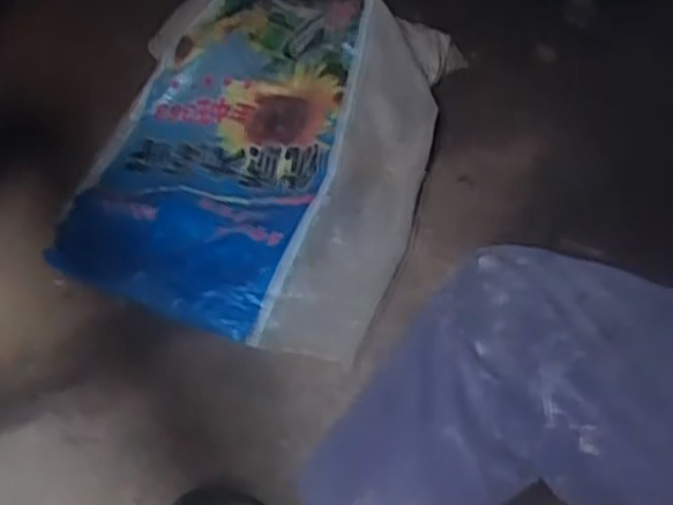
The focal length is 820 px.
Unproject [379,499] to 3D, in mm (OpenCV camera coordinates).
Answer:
(34, 197, 653)

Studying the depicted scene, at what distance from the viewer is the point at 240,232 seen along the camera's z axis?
1185 mm

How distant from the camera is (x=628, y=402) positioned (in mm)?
485

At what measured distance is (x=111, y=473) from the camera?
3.169 feet

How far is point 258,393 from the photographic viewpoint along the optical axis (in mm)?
1044

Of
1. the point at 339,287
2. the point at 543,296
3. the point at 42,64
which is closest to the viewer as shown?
the point at 543,296

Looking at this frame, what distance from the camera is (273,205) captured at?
4.088ft

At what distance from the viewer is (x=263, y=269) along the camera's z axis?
1.131 m

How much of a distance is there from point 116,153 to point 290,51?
1.175 feet

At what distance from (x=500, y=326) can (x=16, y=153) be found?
1.104 meters

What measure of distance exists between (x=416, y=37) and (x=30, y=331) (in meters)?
0.793

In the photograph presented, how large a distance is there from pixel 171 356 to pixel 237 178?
1.154ft

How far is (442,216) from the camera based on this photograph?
1.238 metres

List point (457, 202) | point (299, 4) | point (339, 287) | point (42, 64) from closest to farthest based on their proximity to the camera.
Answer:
point (339, 287), point (457, 202), point (42, 64), point (299, 4)

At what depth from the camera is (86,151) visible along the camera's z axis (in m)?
1.428

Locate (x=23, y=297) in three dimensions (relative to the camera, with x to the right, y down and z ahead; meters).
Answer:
(-0.429, 0.062, 1.133)

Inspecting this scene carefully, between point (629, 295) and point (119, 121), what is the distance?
1169mm

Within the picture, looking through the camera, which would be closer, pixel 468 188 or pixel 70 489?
pixel 70 489

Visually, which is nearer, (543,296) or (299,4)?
(543,296)

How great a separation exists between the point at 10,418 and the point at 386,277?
0.520 m

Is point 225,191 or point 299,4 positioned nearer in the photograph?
point 225,191

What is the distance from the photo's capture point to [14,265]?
1.166 m

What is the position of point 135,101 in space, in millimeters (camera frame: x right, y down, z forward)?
(-365, -275, 1495)
